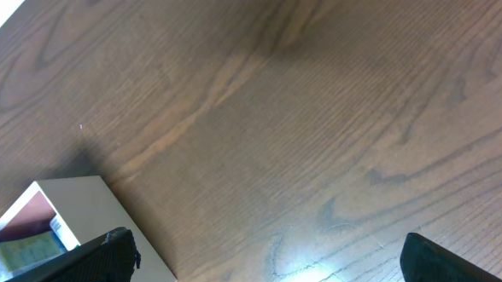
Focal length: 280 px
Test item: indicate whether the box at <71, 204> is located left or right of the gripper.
left
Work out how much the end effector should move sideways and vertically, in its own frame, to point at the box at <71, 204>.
left by 9.0 inches, then down by 4.7 inches
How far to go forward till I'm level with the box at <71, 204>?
7.7 inches
